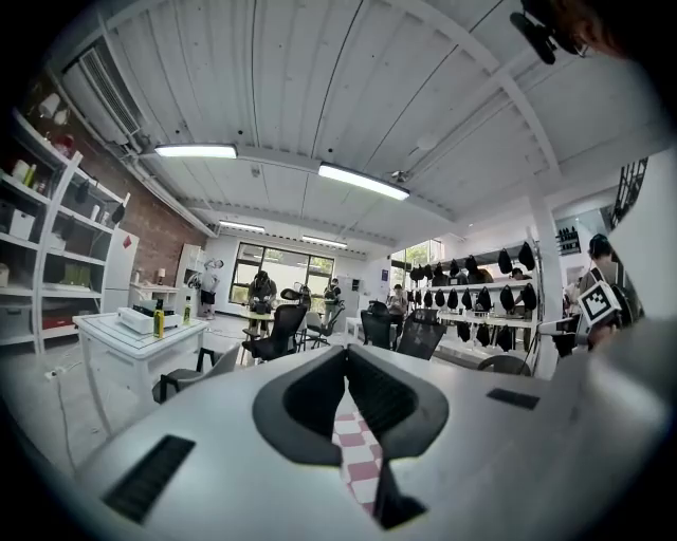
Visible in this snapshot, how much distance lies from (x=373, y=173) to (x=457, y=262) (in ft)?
5.747

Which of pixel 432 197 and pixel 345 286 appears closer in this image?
pixel 432 197

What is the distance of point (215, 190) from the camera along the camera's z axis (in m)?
2.562

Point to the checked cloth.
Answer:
(358,465)

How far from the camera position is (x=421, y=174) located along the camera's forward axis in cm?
189.0

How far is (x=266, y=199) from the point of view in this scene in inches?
115.17

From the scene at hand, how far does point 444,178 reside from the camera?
1.836 meters

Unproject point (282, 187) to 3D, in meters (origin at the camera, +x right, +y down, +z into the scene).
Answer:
(-1.041, -1.424, 2.530)

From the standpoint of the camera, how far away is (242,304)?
14.067ft

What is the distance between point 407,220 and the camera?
10.369 ft

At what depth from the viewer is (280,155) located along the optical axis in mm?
1716

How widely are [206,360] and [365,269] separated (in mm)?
4588

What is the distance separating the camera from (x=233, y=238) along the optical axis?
4.406 metres

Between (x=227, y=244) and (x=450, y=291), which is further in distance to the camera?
(x=227, y=244)

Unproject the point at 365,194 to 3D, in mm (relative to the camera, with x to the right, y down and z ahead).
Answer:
(395, -1250, 2551)

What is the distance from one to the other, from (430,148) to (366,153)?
2.594 feet

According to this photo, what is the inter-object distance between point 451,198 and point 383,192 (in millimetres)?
1321

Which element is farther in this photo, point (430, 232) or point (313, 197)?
point (430, 232)
